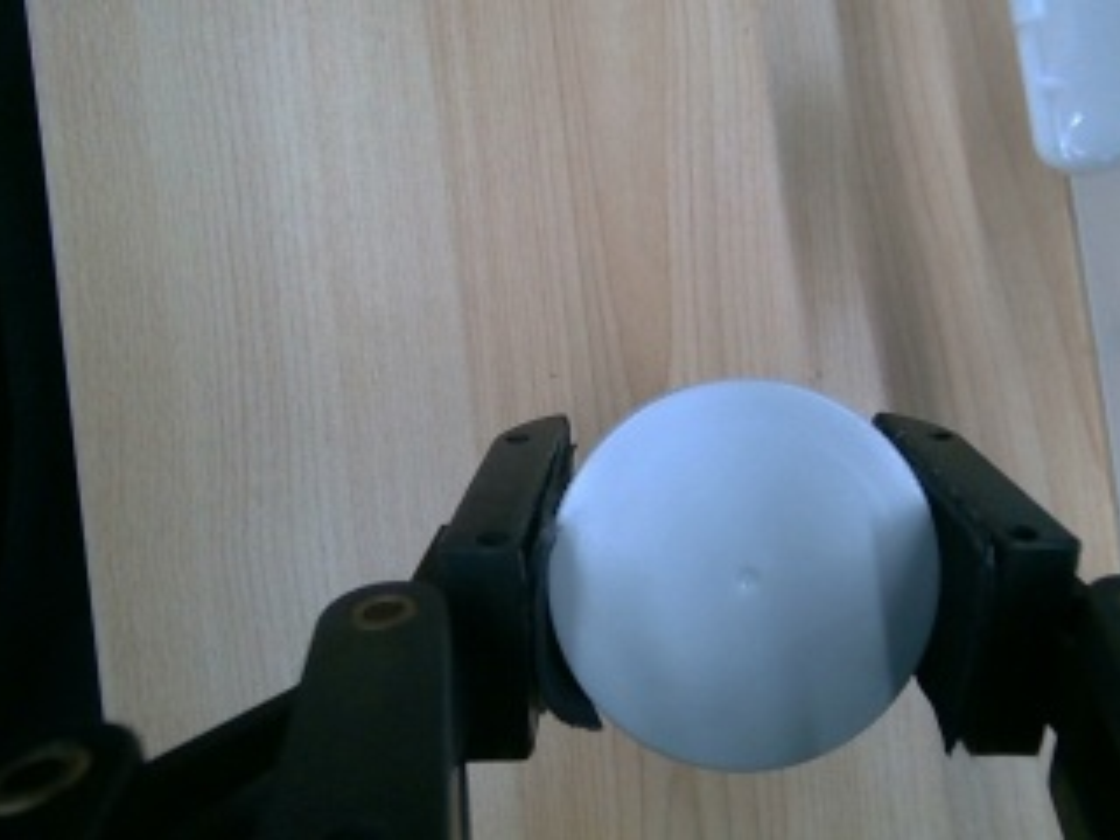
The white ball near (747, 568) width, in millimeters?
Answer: 40 millimeters.
